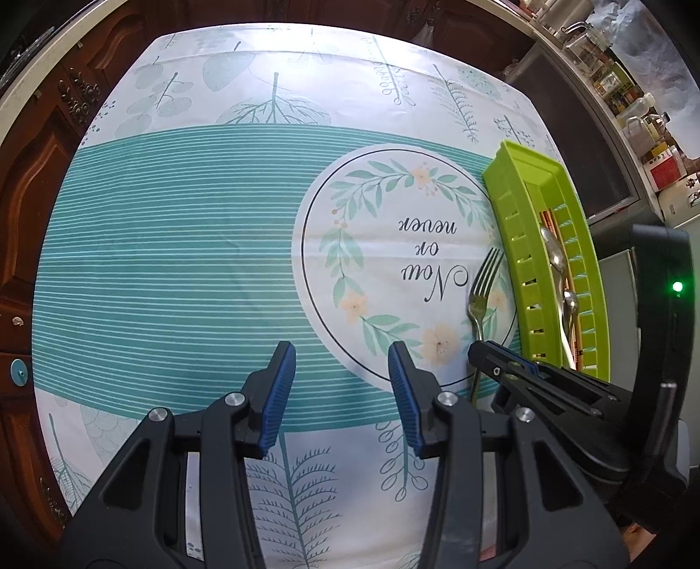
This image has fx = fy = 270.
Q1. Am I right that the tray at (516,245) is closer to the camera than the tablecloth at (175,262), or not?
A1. no

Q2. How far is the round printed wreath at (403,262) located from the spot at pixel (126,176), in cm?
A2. 23.5 cm

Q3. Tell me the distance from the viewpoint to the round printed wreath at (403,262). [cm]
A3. 18.7 cm

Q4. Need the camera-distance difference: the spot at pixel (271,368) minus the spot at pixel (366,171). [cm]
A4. -10.1 cm

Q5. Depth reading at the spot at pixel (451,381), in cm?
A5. 17.3 cm

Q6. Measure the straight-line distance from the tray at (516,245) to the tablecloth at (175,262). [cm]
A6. 26.5 cm

